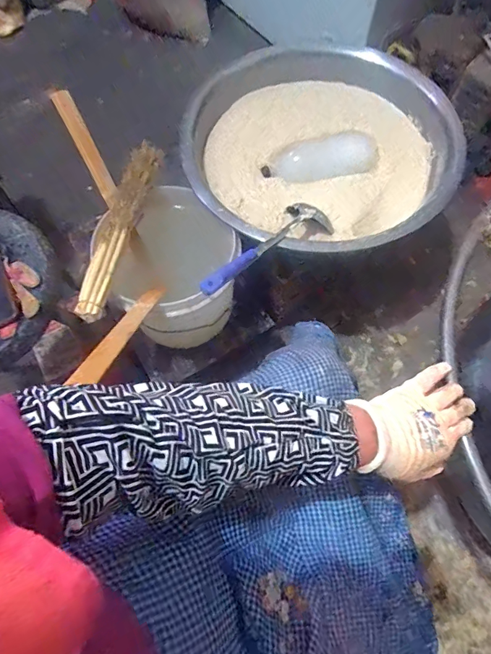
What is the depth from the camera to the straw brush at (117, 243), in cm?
70.8
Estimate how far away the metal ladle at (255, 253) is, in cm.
68.9
